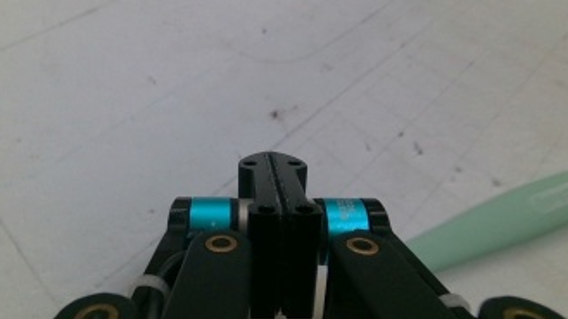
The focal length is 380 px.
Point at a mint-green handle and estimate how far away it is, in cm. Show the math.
Pixel: (555, 200)
Opposite edges: (499, 196), (516, 241)
Apparent size = sqrt((516 - 499)^2 + (241 - 196)^2) = 48 px
Real size: about 1.7 cm
Distance from the camera = focal length * real size / apparent size = 380 * 1.7 / 48 = 13.5 cm
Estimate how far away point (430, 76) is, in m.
0.178
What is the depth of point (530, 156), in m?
0.153
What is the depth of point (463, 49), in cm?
19.2
